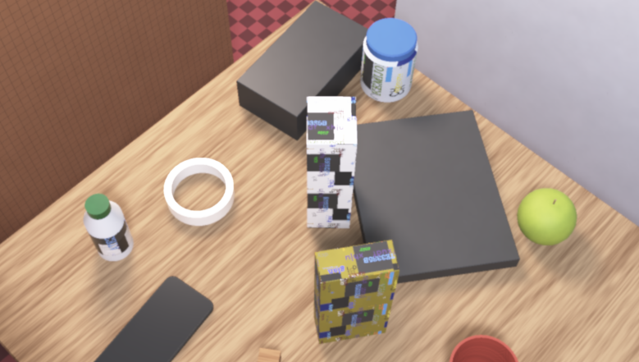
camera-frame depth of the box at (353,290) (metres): 0.897
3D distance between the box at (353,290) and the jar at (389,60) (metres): 0.379
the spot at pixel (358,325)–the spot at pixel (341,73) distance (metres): 0.387
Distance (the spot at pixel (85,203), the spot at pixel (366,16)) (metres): 1.318
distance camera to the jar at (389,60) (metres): 1.135
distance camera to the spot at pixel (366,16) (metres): 2.160
